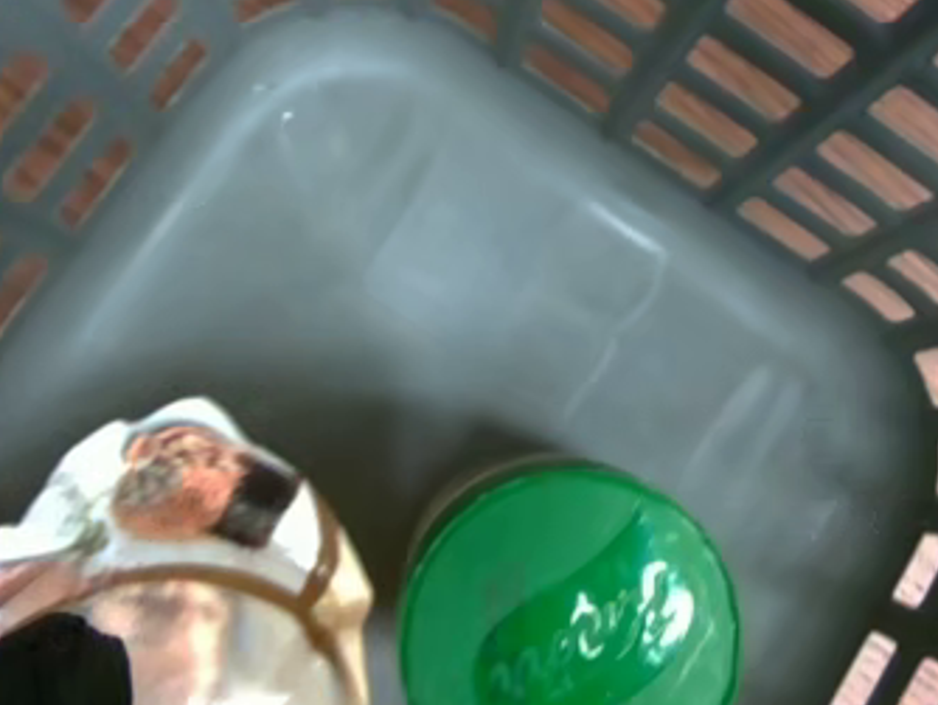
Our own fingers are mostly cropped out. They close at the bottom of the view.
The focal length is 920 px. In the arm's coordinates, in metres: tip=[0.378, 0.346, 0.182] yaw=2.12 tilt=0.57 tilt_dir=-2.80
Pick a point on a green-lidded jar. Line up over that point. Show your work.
Green-lidded jar: pixel (571, 624)
Going straight down, the gripper lands at: (486, 572)
Gap right in the picture ≈ 0.016 m
Gap up in the picture ≈ -0.009 m
Picture right, in the arm's axes = (cos(yaw), sin(yaw)) = (cos(2.12), sin(2.12)) = (-0.522, 0.853)
Picture up, in the arm's axes = (-sin(yaw), cos(yaw)) = (-0.853, -0.522)
Move = gap right × picture right + gap up × picture up = 0.016 × (-0.522, 0.853) + (-0.009) × (-0.853, -0.522) = (-0.001, 0.018) m
New position = tip + move = (0.378, 0.346) + (-0.001, 0.018) = (0.377, 0.364) m
Length of the move = √((-0.001)² + 0.018²) = 0.018 m
Lined up already (within 0.02 m)? 0.018 < 0.02, so yes
